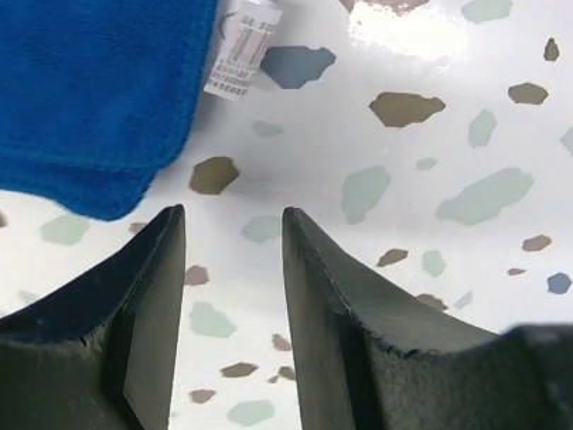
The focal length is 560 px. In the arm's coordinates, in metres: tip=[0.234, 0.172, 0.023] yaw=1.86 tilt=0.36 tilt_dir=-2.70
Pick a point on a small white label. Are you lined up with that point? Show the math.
Small white label: at (244, 60)
Where the gripper would land: (236, 183)
Offset right in the picture ~ 0.002 m
Offset up in the picture ~ 0.039 m
Picture right, in the arm's axes = (cos(yaw), sin(yaw)) = (cos(1.86), sin(1.86)) = (-0.285, 0.958)
Picture up, in the arm's axes = (-sin(yaw), cos(yaw)) = (-0.958, -0.285)
Move = offset right * picture right + offset up * picture up = 0.002 * (-0.285, 0.958) + 0.039 * (-0.958, -0.285) = (-0.038, -0.009) m
Target = tip + move = (0.234, 0.172) + (-0.038, -0.009) = (0.196, 0.163) m
Length of the move = sqrt((-0.038)**2 + (-0.009)**2) = 0.039 m
Lined up (within 0.02 m)? 0.039 >= 0.02, so no
